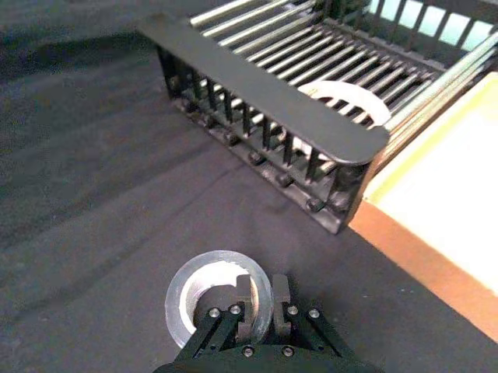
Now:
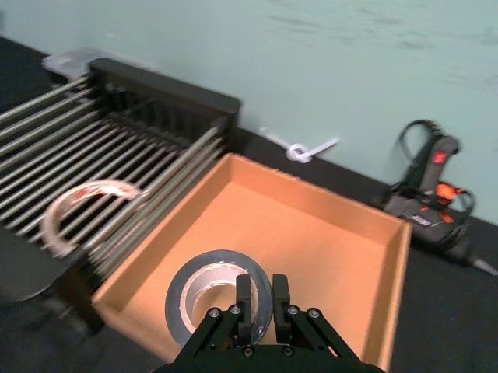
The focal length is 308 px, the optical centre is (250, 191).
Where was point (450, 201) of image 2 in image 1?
out of view
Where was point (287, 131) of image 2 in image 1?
out of view
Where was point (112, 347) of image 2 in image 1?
[356, 251]
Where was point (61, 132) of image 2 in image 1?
[281, 31]
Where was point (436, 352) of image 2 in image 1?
out of view
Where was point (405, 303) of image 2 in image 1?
out of view
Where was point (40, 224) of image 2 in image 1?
hidden
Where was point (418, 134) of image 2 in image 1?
out of view
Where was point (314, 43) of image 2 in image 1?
out of view
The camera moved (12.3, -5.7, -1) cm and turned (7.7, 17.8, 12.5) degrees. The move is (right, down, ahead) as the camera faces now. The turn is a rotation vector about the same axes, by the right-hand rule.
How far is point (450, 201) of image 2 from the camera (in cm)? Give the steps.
In image 1: out of view, so can't triangulate
Depth: about 29.8 cm
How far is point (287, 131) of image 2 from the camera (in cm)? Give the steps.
In image 1: out of view, so can't triangulate
Depth: about 42.2 cm
